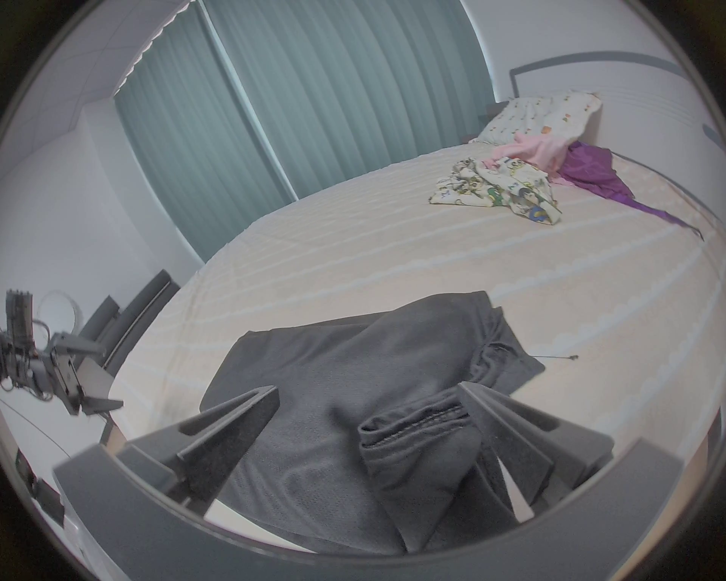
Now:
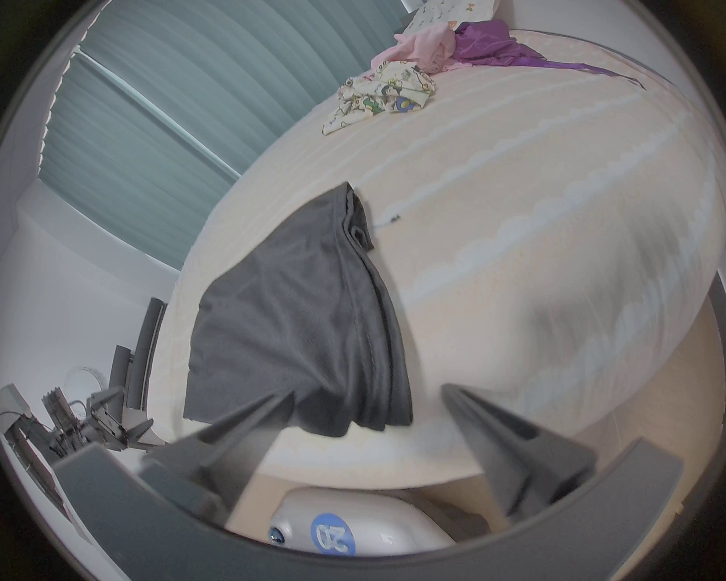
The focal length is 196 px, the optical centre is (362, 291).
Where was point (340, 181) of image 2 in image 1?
[484, 274]
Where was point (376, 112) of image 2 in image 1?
[495, 205]
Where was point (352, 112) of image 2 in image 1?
[466, 193]
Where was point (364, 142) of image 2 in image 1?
[498, 237]
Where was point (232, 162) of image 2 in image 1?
[292, 180]
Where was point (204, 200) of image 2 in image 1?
[253, 206]
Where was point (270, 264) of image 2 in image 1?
[415, 355]
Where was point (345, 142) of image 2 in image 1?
[469, 225]
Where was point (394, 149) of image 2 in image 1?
[542, 265]
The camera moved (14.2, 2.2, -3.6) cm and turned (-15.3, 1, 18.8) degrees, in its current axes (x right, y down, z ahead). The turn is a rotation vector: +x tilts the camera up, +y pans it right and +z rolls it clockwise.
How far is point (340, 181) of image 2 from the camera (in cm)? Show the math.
Same point in image 1: (484, 274)
Lens distortion: too large to triangulate
Depth by eye ≈ 22.4 cm
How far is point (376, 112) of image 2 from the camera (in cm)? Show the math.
Same point in image 1: (495, 205)
Lens distortion: too large to triangulate
Depth by eye ≈ 28.1 cm
